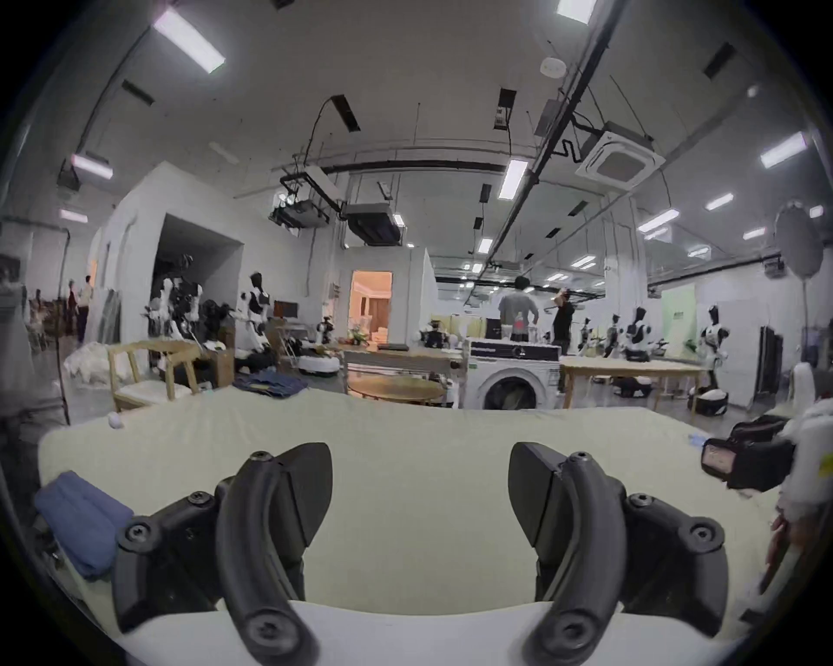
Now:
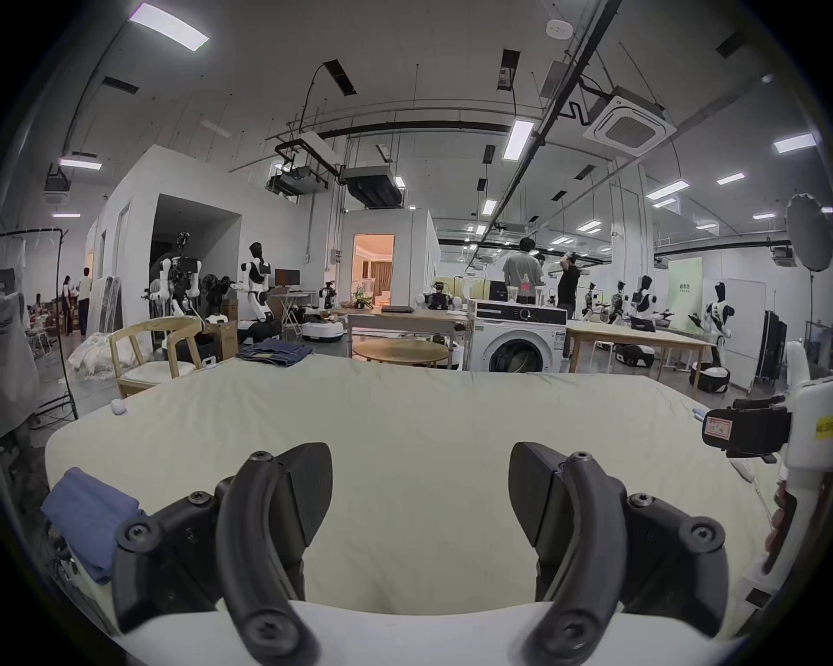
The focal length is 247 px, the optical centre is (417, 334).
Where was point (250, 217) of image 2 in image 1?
[252, 247]
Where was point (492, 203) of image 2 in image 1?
[488, 242]
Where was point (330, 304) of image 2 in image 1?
[327, 339]
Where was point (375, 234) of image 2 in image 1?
[373, 271]
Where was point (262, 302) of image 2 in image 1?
[260, 332]
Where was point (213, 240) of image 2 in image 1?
[214, 266]
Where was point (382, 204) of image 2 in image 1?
[381, 241]
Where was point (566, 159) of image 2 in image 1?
[560, 197]
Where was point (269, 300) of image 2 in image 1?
[267, 331]
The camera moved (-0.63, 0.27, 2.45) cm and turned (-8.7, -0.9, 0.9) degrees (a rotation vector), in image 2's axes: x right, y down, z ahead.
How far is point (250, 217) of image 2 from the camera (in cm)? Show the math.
Same point in image 1: (252, 247)
Lens distortion: too large to triangulate
Depth by eye ≈ 394.0 cm
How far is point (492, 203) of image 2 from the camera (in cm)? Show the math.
Same point in image 1: (488, 242)
Lens distortion: too large to triangulate
Depth by eye ≈ 599.7 cm
